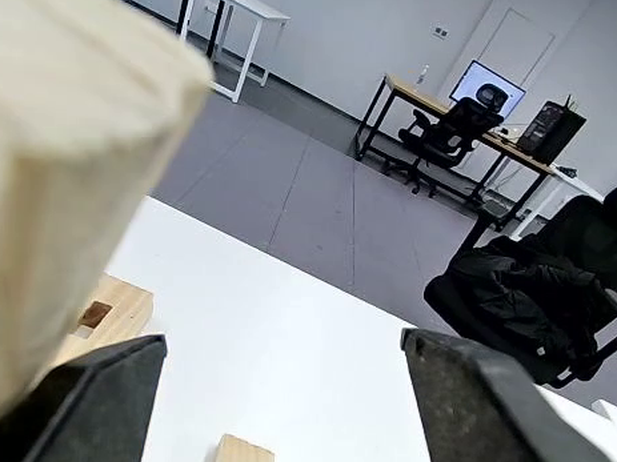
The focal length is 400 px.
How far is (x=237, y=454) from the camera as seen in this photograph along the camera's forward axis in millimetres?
214

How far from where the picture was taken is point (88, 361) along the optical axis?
0.222 feet

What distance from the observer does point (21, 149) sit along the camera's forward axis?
0.05 meters

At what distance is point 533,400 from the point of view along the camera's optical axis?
6.1 centimetres

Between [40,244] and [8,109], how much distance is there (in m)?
0.02

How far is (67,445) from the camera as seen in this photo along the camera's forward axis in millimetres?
54

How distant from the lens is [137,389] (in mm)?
79

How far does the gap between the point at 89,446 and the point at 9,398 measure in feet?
0.04

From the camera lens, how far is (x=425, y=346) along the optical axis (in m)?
0.09

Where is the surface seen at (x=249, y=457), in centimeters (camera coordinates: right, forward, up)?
(-3.4, 21.6, -13.1)

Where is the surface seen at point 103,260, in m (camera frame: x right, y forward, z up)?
(-0.034, 0.066, -0.005)

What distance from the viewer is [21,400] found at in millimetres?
58

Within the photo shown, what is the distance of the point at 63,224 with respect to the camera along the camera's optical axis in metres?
0.06

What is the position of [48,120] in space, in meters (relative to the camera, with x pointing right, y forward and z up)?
(-0.033, 0.054, 0.014)
